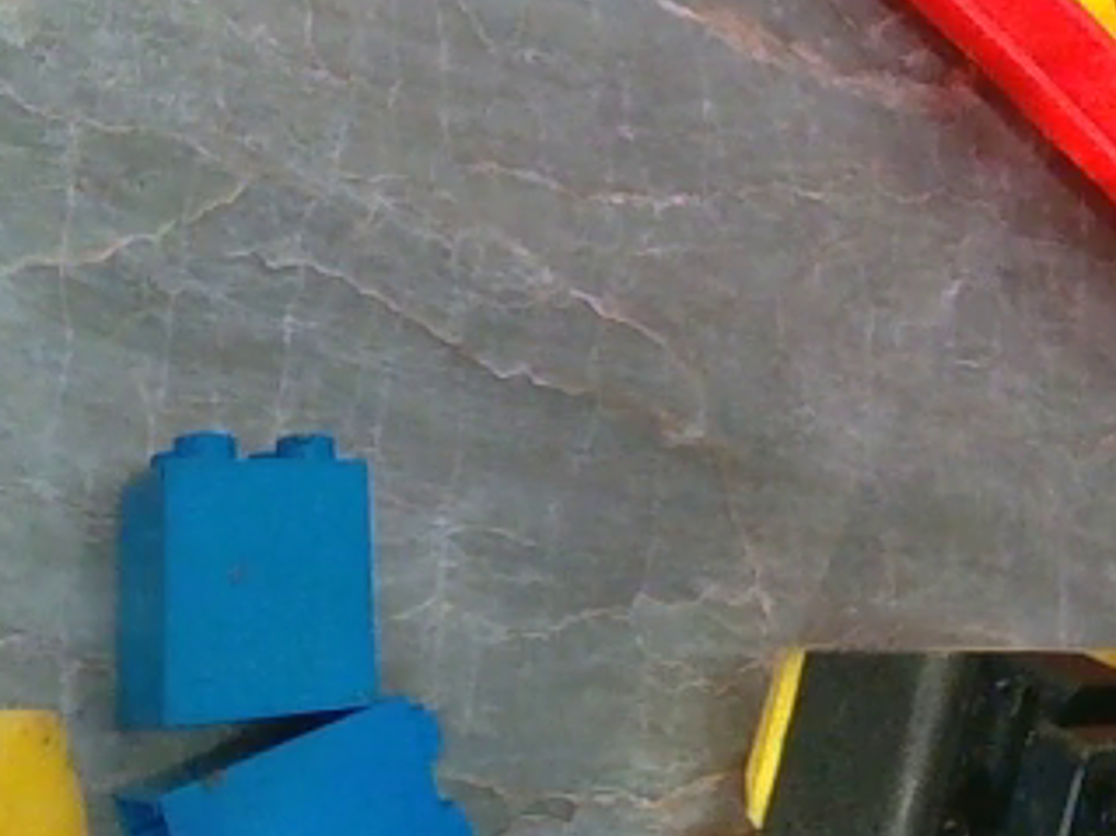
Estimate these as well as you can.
> For a grab at the centre of this view, which way would the grab be too far relative to the blue lego near column 243, row 557, right or left?
A) right
B) left
A) right
> Between the blue lego near column 243, row 557 and the image centre, which has the smaller pixel x-coordinate, the object or the centre?
A) the centre
B) the object
B) the object
